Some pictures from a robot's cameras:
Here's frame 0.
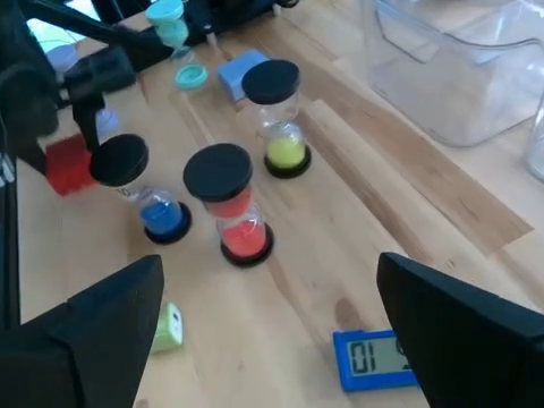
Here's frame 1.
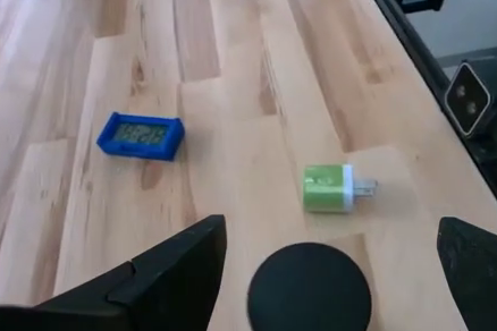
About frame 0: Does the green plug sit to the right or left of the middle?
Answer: left
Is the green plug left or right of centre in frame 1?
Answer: right
